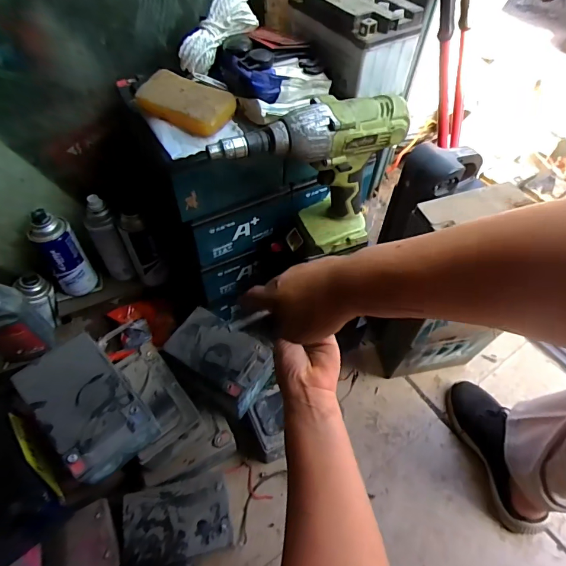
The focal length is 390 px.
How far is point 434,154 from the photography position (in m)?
0.666

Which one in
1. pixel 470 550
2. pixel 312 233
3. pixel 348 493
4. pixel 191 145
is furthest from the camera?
pixel 470 550

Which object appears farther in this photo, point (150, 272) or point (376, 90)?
point (150, 272)

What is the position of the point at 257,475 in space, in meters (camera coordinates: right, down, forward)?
(-0.044, 0.333, 0.678)

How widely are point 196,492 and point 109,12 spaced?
0.658 m

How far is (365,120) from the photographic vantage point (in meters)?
0.406

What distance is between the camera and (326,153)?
405mm

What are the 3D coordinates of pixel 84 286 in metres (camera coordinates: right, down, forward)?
(-0.338, 0.006, 0.660)

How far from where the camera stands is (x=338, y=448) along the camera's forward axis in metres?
0.381

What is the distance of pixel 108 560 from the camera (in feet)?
1.729

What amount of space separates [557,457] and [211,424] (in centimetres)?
49.9

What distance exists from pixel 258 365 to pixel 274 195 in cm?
25.8

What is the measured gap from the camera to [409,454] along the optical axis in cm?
71.5

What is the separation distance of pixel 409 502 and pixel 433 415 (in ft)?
0.541

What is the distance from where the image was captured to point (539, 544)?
25.31 inches

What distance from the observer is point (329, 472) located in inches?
14.23

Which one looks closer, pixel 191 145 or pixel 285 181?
pixel 191 145

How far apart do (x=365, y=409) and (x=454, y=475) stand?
0.183 meters

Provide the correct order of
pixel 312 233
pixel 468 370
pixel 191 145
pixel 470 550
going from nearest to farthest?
pixel 191 145
pixel 312 233
pixel 470 550
pixel 468 370

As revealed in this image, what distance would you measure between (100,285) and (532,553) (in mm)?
843

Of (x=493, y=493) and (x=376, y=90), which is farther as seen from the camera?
(x=493, y=493)

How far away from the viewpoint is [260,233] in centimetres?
58.7

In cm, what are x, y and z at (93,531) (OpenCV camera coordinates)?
(-26.1, 34.3, 53.9)
